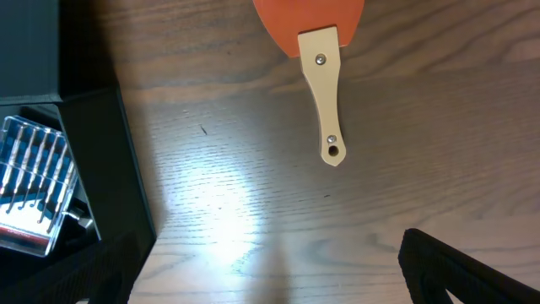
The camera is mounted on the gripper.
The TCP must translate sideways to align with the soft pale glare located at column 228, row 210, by 1.8 in left.
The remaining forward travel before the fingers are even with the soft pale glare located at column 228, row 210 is 7.1 in.
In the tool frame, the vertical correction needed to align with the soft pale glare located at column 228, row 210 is 4.7 in down.
